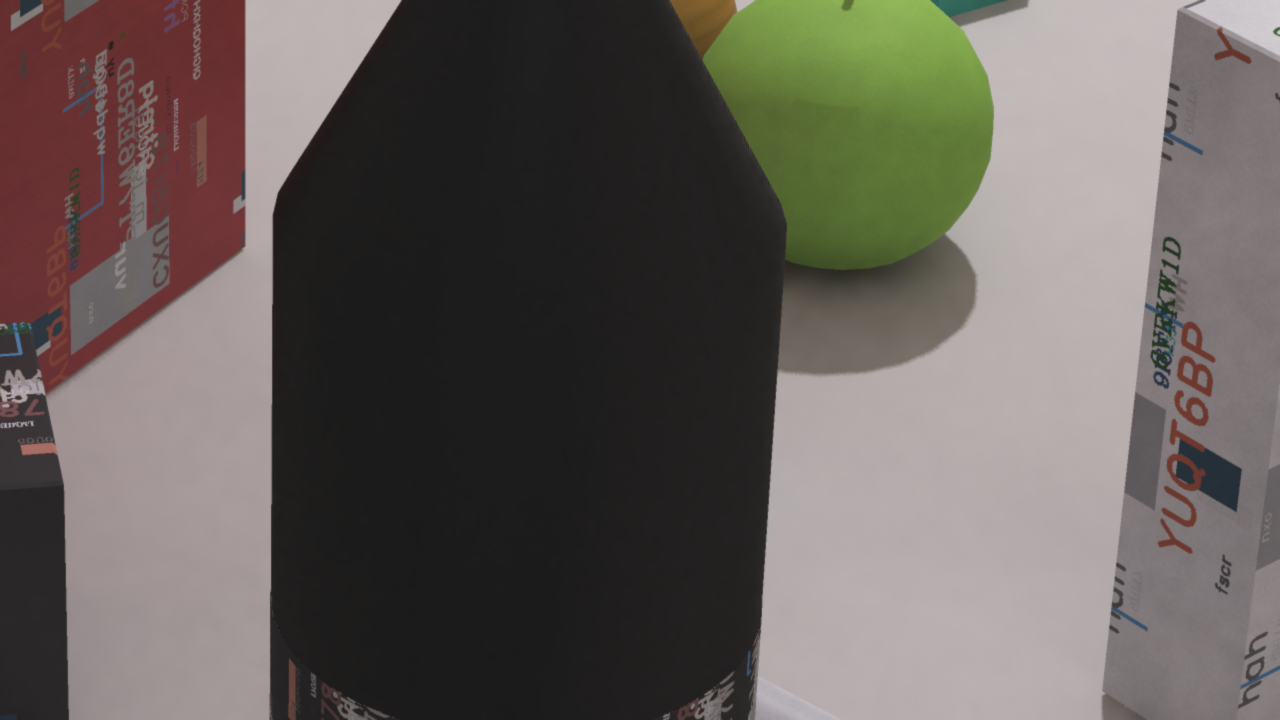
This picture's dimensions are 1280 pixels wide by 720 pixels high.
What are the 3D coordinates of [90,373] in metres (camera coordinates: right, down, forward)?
(-0.138, 0.003, 1.245)

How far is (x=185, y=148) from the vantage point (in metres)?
1.258

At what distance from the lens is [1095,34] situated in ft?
4.680

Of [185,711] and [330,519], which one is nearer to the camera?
[330,519]

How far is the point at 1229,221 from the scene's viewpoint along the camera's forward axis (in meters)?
1.060

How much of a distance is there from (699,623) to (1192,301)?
25.3 cm

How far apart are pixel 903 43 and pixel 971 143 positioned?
0.105ft

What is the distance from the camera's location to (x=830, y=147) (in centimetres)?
125.9

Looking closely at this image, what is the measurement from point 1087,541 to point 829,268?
5.07 inches

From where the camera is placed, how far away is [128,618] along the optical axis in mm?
1153

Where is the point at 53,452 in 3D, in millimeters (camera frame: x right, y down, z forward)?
(-128, 20, 1081)

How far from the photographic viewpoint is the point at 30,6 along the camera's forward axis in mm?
1176

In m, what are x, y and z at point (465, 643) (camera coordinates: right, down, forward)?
(-0.030, 0.048, 0.843)

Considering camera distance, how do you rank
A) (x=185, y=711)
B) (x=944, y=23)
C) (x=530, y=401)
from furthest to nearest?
(x=944, y=23) → (x=185, y=711) → (x=530, y=401)

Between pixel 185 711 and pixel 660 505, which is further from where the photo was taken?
pixel 185 711

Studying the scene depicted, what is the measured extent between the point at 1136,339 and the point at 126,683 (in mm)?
298

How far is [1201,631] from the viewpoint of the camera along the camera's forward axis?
3.640 feet

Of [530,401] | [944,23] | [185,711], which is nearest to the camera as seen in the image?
[530,401]

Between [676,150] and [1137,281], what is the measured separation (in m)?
0.501

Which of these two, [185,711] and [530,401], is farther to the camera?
[185,711]

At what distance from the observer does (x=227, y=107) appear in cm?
127.1

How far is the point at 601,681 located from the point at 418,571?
38 millimetres

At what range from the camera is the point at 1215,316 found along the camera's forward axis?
3.521ft
